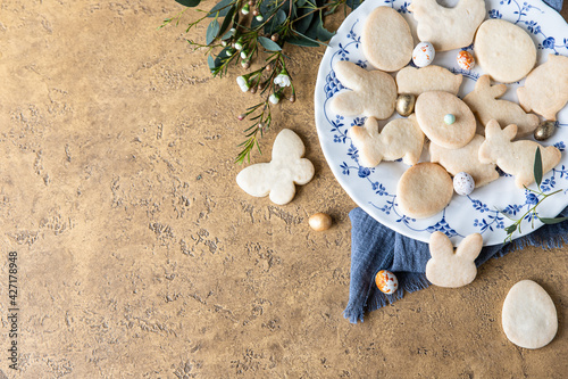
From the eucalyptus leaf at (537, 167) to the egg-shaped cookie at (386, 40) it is 17.6 centimetres.
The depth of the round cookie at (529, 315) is 52.9 centimetres.
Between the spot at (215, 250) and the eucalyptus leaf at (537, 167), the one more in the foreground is the eucalyptus leaf at (537, 167).
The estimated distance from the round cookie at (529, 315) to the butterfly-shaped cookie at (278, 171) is 28.1 centimetres.
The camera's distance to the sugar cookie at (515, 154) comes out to 49.7 centimetres.
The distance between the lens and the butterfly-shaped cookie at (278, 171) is 54.2 centimetres.
